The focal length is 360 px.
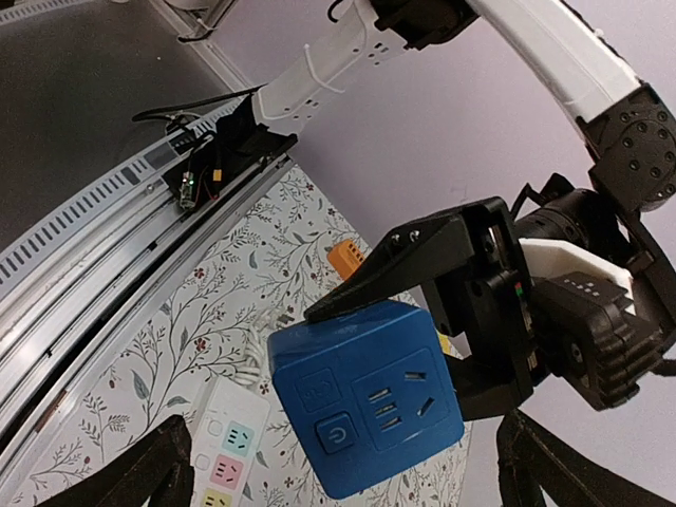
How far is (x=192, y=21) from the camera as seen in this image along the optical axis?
0.587 meters

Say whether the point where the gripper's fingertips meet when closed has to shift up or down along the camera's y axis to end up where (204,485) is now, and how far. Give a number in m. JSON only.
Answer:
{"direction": "down", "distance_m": 0.192}

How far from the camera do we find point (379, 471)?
114 mm

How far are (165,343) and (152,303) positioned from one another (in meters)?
0.049

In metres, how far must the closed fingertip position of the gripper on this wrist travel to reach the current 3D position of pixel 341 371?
0.024

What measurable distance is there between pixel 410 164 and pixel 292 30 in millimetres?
334

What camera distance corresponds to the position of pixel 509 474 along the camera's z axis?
0.081m

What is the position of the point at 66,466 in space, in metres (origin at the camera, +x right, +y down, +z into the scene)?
(-0.265, 0.209, 0.235)

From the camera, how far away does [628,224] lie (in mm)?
158

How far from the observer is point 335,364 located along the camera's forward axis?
0.369ft

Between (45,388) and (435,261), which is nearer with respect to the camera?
(435,261)

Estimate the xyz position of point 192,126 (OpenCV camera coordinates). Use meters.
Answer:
(-0.234, -0.199, 0.519)

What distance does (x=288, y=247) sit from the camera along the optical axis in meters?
0.571

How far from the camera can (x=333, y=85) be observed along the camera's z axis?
35.9 cm

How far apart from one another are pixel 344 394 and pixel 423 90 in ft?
1.861

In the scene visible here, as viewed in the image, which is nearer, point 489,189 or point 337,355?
point 337,355

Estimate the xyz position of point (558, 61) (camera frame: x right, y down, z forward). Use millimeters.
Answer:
(143, -124, 183)

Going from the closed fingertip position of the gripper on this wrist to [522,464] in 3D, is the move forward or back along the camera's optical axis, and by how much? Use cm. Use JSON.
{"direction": "back", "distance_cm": 1.7}

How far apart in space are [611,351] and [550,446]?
0.031 meters

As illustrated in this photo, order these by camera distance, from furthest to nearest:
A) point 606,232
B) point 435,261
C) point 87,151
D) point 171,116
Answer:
point 171,116 > point 87,151 > point 606,232 > point 435,261

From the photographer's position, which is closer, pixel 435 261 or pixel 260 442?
pixel 435 261

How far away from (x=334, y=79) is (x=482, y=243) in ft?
0.890

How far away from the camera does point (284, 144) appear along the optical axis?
17.89 inches

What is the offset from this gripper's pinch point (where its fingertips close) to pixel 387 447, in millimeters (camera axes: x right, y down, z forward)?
(16, 17, 22)

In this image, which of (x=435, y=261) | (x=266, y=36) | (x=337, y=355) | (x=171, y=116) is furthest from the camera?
(x=266, y=36)

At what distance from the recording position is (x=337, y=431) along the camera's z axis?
0.111m

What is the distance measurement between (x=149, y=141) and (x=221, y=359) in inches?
12.53
